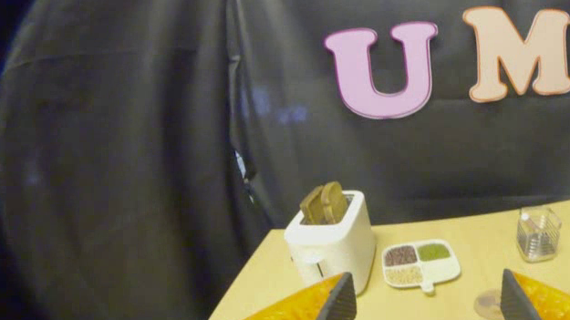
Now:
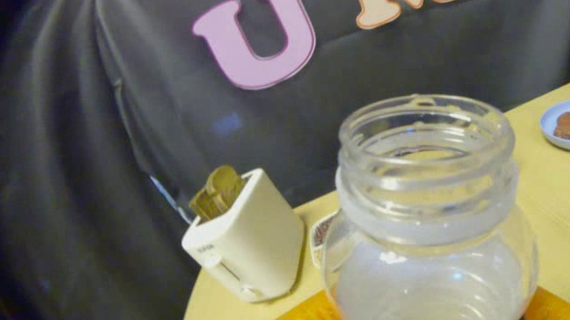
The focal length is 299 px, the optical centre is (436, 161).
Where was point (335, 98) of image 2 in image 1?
[426, 148]
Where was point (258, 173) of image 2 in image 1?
[360, 195]
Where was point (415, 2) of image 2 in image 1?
[520, 88]
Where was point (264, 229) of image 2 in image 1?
[357, 244]
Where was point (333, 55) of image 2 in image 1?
[439, 112]
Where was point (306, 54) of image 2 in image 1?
[418, 103]
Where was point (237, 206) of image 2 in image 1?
[347, 222]
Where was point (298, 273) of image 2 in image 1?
[366, 285]
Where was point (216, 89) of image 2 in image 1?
[328, 103]
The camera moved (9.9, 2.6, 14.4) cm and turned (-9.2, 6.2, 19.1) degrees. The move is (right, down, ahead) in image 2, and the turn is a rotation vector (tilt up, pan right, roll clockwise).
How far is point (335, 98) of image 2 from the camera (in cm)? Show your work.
Same point in image 1: (426, 148)
Lens distortion: too large to triangulate
Depth by eye ≈ 68.0 cm
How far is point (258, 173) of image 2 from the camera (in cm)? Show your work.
Same point in image 1: (360, 195)
Lens distortion: too large to triangulate
Depth by eye ≈ 43.4 cm
